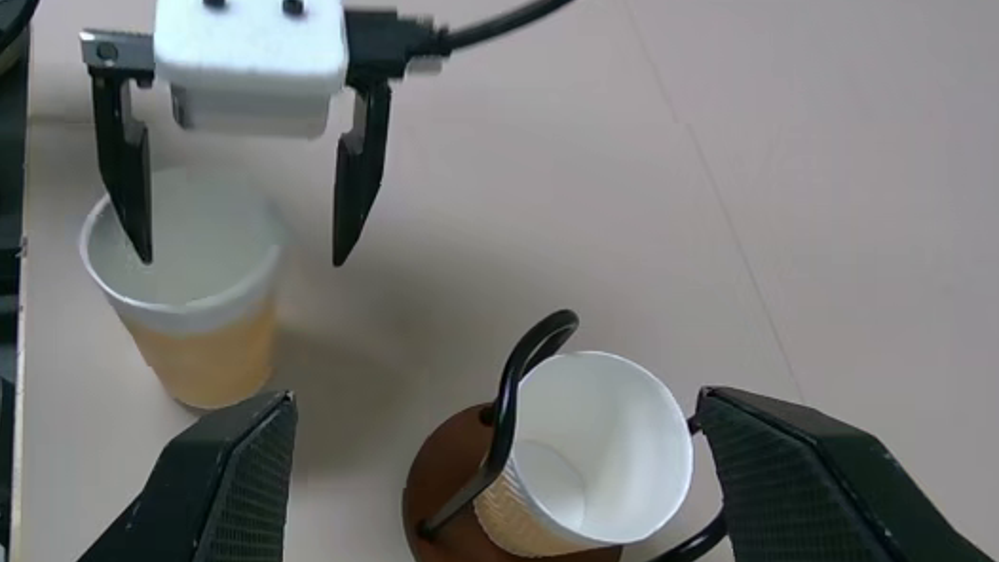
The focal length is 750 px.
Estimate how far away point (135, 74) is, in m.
0.202
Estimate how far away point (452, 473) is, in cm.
34.2
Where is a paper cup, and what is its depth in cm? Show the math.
Location: (194, 308)
Edge pixels: (127, 328), (284, 228)
Apparent size = √((284 - 127)² + (328 - 228)²) = 186 px
Physical size ≈ 6.5 cm
Distance = focal length × physical size / apparent size = 750 × 6.5 / 186 = 26.2 cm
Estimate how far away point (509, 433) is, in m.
0.228
